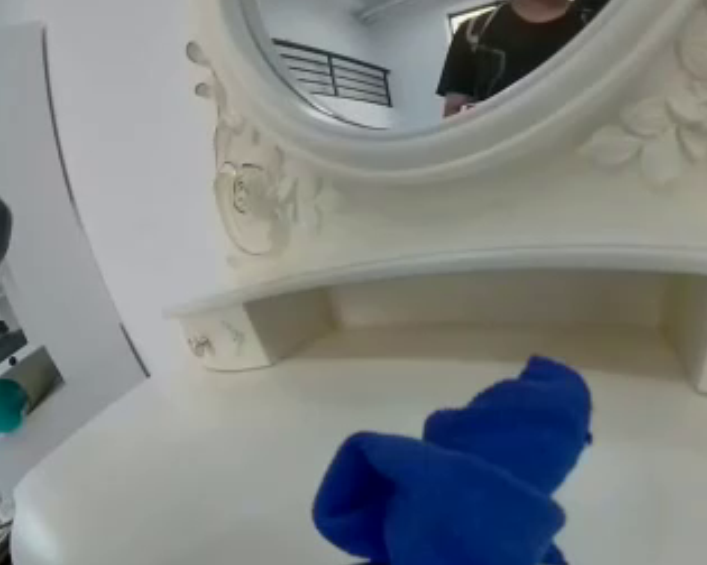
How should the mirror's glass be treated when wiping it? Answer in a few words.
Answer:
Wipe gently with something soft.
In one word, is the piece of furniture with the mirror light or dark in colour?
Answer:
Light
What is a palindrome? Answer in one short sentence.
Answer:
A palindrome is a word or phrase that reads the same forwards and backwards.
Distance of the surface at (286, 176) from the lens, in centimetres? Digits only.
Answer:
41.9
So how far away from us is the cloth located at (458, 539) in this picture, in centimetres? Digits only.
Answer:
5.7
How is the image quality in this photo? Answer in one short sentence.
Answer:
The photo is brightly lit but a little soft and blurry.
